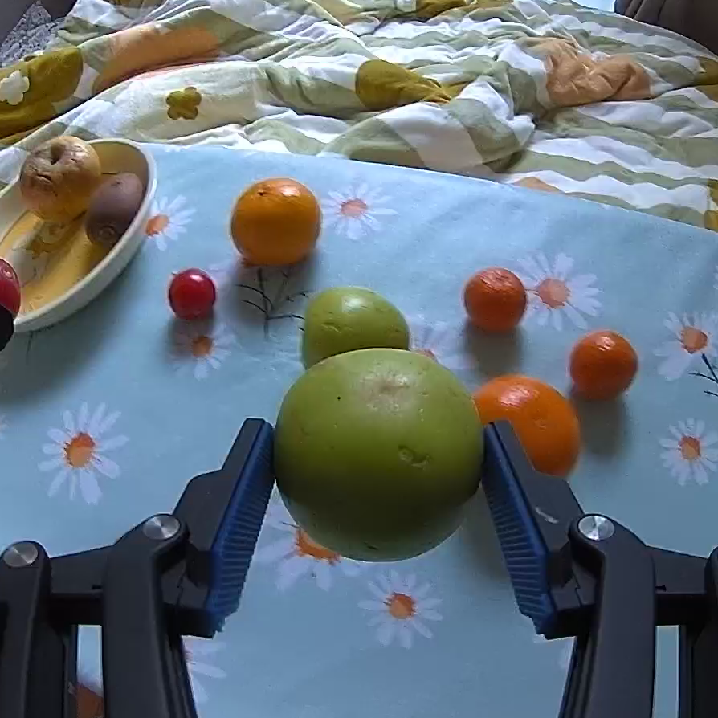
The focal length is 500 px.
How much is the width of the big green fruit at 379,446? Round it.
Around 5 centimetres.
